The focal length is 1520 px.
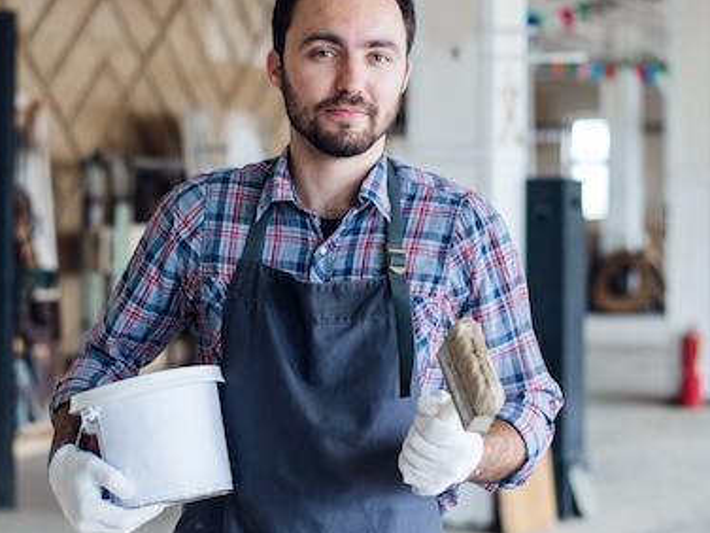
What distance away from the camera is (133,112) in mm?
7992

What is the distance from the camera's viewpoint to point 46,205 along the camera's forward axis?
7.14 metres

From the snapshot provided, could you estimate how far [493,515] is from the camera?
212 inches

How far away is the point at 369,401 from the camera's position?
164 cm

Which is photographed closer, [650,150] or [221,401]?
[221,401]

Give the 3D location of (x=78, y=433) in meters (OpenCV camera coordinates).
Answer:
(-0.31, 0.19, 1.72)

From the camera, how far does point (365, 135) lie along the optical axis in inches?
65.5

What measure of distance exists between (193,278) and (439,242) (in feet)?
0.95

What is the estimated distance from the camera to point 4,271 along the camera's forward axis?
17.7ft

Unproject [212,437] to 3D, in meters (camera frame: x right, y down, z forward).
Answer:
(-0.16, 0.19, 1.66)

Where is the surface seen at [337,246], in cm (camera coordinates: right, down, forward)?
(-2, -2, 172)

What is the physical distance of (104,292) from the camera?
7676 mm

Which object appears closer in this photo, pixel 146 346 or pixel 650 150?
pixel 146 346

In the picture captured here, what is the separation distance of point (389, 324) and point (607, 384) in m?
8.50

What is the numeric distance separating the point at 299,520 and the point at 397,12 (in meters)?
0.57

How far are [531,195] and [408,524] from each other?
430cm

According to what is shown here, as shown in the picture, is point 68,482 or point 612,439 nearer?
point 68,482

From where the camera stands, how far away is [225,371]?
170 cm

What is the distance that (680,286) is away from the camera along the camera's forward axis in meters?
8.81

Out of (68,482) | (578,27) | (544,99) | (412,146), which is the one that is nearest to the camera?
(68,482)

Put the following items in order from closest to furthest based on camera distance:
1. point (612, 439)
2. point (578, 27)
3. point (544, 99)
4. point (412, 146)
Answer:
point (412, 146) → point (612, 439) → point (578, 27) → point (544, 99)

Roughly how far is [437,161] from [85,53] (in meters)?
2.67

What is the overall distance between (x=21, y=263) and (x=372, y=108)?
5.57 m
